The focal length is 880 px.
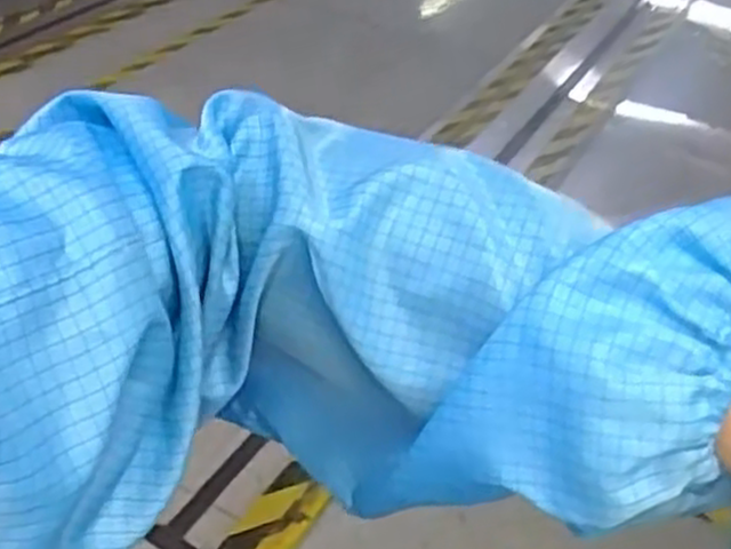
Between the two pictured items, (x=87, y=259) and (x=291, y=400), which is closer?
(x=87, y=259)

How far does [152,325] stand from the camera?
0.806 ft

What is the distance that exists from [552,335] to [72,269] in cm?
13.8

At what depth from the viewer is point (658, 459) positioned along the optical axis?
257 millimetres

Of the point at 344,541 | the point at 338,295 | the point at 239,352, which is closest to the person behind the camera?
the point at 338,295

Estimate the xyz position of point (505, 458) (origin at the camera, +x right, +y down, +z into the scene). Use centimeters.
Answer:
(4.2, 5.5, 27.7)

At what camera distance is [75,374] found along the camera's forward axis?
22.7cm

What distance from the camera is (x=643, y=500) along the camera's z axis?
261 millimetres

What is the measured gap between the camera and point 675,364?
258 millimetres

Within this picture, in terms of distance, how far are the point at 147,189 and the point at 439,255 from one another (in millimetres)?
97

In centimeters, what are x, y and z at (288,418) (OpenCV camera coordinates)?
(-3.4, 6.2, 38.3)

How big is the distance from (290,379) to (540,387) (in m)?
0.136

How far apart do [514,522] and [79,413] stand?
1.189 metres

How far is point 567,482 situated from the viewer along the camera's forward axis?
267 millimetres

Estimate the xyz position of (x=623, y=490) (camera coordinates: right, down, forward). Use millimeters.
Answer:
(71, 60, 258)

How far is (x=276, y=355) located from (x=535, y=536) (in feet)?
3.415

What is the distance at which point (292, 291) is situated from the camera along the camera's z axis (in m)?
0.306

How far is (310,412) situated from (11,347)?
0.174m

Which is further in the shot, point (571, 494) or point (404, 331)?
point (404, 331)

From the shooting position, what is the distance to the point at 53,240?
0.229 meters

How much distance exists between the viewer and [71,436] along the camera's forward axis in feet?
0.735

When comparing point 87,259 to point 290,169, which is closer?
point 87,259

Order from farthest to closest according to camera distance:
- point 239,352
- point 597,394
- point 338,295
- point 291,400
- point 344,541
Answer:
point 344,541
point 291,400
point 239,352
point 338,295
point 597,394
